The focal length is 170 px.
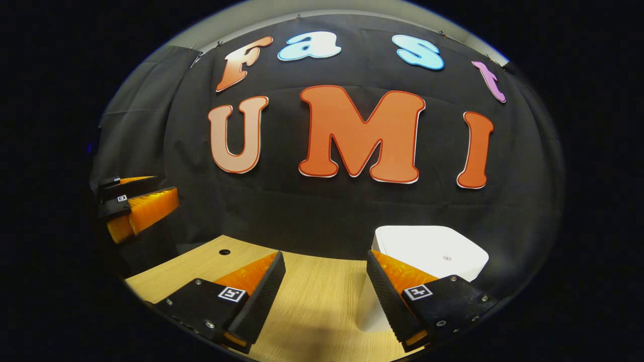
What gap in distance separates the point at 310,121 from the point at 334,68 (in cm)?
20.9

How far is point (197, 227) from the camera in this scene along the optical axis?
1.787 feet

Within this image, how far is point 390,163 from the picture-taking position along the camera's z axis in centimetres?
41.8

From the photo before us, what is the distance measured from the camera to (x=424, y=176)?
16.26 inches

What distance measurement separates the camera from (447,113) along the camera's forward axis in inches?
12.92

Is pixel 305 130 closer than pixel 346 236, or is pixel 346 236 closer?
pixel 305 130

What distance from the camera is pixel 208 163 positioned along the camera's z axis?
524 millimetres

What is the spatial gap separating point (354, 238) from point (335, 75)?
1.979 ft

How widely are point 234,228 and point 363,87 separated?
79.2 cm

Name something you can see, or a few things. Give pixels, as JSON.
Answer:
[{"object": "small white garbage bin", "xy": [427, 261]}]

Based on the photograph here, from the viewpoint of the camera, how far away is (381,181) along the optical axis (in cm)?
44.3

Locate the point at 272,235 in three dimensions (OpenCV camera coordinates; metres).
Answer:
(-0.207, 0.230, 0.606)

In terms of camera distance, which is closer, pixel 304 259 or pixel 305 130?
pixel 305 130

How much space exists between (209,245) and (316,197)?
58.7cm

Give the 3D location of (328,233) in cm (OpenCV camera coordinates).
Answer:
(2.0, 19.3, 55.0)

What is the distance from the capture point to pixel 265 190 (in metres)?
0.52

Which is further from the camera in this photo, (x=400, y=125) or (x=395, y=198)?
(x=395, y=198)

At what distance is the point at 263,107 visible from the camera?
1.340ft
